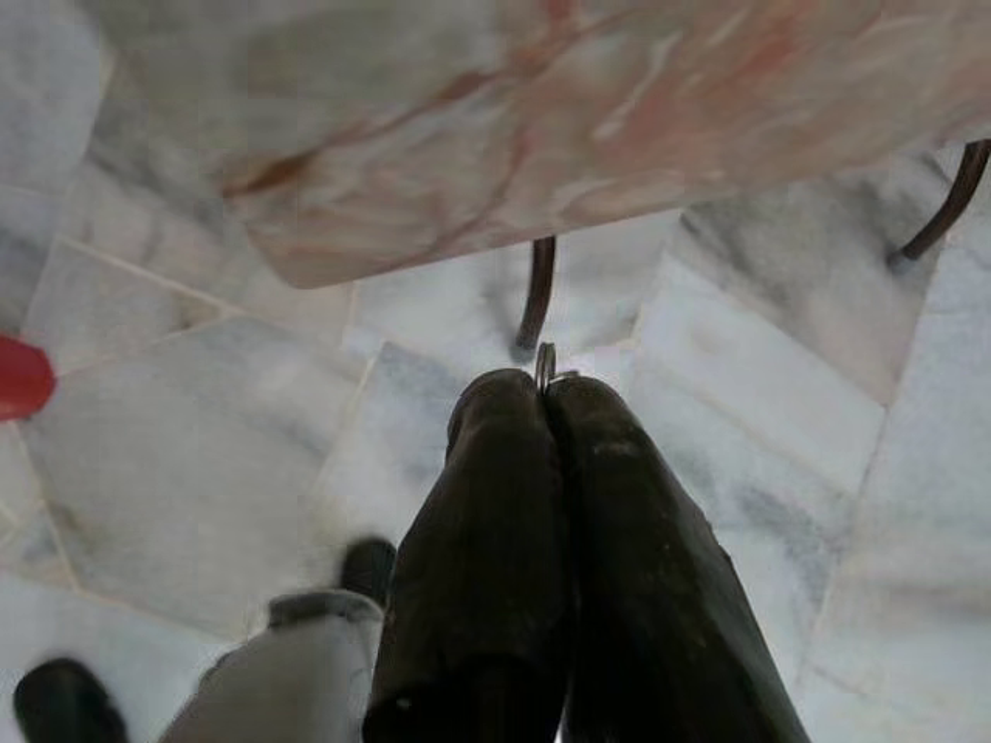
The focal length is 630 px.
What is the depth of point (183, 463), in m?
0.65
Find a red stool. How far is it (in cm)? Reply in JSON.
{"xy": [25, 370], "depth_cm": 61.0}
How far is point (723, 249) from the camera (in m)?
0.74
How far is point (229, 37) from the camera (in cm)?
19.4
